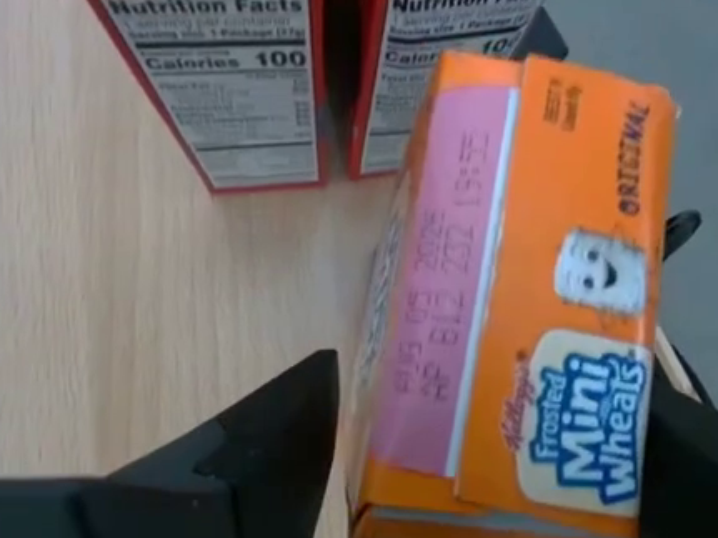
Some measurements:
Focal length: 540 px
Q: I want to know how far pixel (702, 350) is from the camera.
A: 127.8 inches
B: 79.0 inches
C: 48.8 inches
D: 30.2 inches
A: C
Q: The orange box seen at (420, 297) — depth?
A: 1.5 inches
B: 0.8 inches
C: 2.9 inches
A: C
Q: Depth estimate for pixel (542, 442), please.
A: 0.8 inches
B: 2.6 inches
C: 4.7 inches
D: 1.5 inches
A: B
